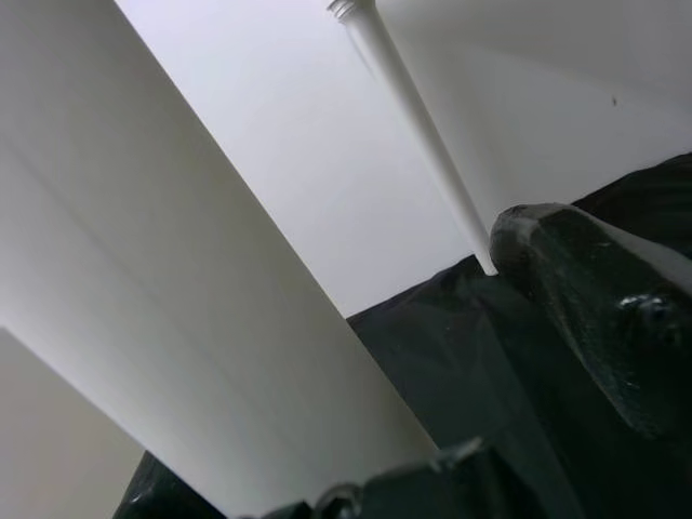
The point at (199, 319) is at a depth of 2.8 in.
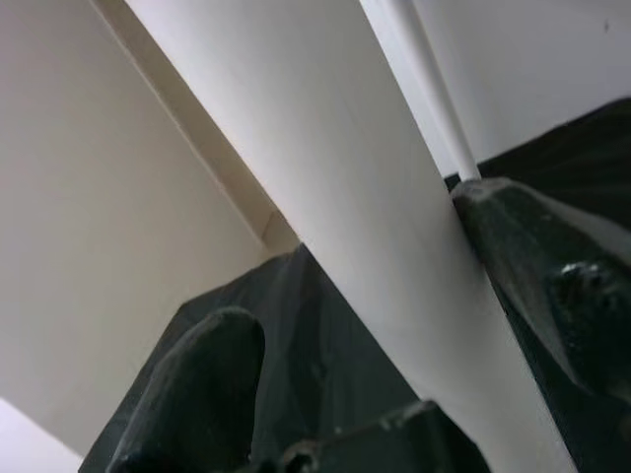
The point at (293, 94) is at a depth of 2.7 in.
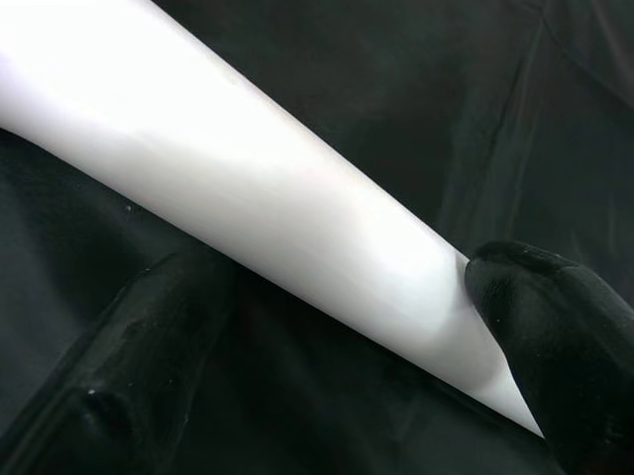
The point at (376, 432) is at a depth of 4.6 in.
